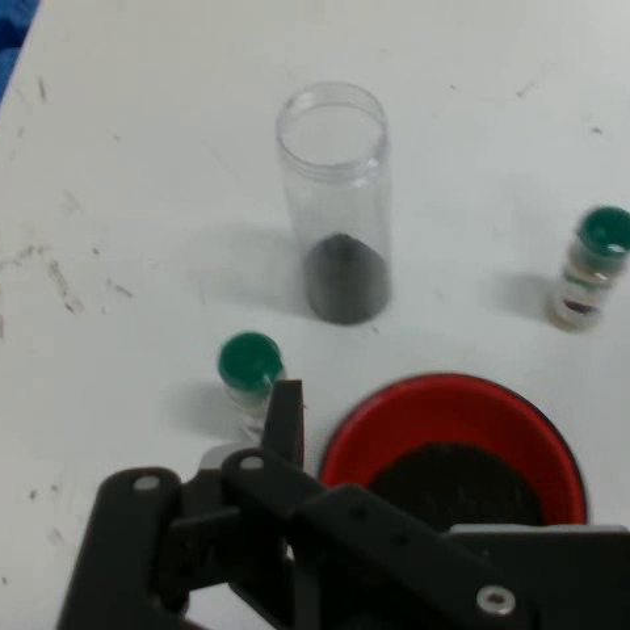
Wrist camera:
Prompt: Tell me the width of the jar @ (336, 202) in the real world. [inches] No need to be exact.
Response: It measures about 2 inches.

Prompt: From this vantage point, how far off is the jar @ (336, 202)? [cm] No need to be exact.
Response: About 44 centimetres from the camera.

